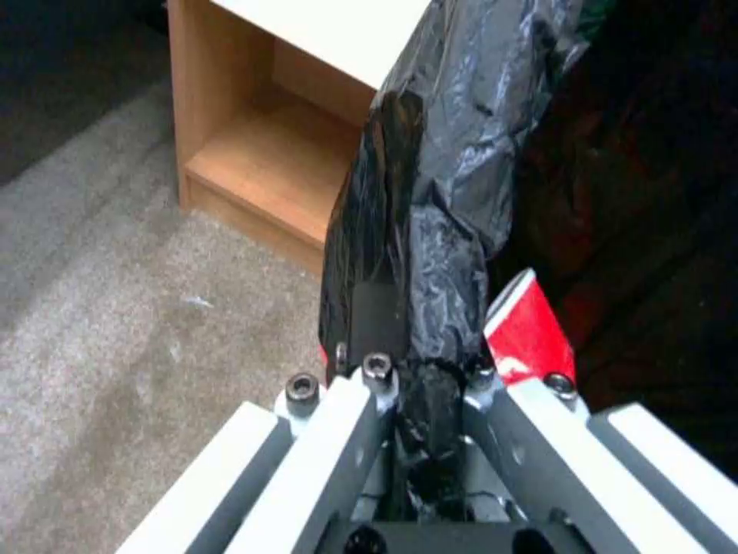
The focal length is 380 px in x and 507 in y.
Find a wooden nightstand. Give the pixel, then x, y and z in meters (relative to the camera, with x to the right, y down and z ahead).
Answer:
(254, 153), at (-0.196, -0.160, 0.655)

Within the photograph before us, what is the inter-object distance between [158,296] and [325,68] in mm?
457

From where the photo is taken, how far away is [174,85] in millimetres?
528

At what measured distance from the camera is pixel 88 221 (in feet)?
1.877

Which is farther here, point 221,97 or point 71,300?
point 221,97

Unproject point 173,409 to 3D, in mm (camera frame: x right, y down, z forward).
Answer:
(-240, 125, 464)

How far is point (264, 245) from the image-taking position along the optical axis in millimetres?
638

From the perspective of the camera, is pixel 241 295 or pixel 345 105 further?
pixel 345 105

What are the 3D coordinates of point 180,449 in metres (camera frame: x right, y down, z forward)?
(-0.221, 0.155, 0.444)

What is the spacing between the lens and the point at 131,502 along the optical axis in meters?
0.402

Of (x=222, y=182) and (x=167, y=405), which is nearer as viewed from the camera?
(x=167, y=405)

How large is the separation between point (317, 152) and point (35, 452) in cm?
51.6

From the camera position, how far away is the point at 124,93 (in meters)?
0.751

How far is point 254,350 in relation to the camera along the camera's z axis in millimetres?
537

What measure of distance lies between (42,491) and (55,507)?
20mm

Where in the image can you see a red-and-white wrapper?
[530, 331]

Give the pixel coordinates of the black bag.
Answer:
(446, 193)

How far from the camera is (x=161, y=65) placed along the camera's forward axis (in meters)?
0.836

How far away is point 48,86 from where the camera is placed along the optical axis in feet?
2.279

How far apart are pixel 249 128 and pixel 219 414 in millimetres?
396
